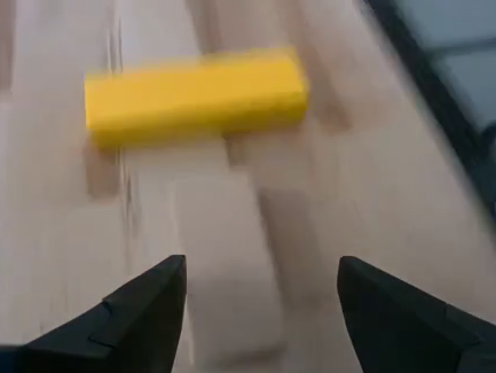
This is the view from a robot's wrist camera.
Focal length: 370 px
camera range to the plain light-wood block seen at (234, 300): 11 centimetres.
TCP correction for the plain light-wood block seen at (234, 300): Left by 1 centimetre / down by 1 centimetre.
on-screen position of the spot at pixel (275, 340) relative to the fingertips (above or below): Below.
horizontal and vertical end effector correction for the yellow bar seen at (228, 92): Left by 1 centimetre / up by 5 centimetres.
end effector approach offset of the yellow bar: 6 centimetres.
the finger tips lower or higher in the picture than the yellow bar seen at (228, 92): Lower.
